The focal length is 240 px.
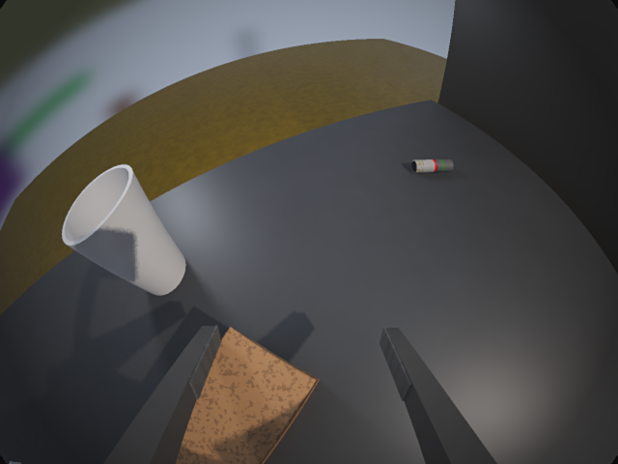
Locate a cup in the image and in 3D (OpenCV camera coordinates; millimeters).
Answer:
(124, 232), at (-112, 0, 113)

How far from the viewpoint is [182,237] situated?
212 mm

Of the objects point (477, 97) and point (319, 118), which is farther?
point (319, 118)

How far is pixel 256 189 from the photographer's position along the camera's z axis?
24.0 centimetres

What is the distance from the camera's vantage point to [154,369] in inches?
5.44

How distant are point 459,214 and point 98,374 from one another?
385 mm

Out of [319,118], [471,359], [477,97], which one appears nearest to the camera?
[471,359]

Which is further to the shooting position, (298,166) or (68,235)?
(298,166)

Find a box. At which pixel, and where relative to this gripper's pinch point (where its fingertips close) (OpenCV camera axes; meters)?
[244, 404], offset (-0.025, 0.029, -0.018)

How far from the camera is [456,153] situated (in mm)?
261

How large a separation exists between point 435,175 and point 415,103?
0.201 metres

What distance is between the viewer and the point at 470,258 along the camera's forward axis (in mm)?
175

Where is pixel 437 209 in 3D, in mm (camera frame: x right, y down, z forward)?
(127, -22, 209)

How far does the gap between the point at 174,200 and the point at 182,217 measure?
0.037m

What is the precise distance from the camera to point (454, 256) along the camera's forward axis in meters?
0.178

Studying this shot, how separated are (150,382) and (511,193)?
1.376 feet

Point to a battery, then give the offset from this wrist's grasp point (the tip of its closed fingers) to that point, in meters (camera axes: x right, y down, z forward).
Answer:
(432,165), offset (0.139, -0.122, 0.126)

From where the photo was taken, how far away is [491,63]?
239mm

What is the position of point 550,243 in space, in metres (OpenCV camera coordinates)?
(0.278, 0.013, 0.170)

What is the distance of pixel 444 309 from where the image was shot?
0.153m
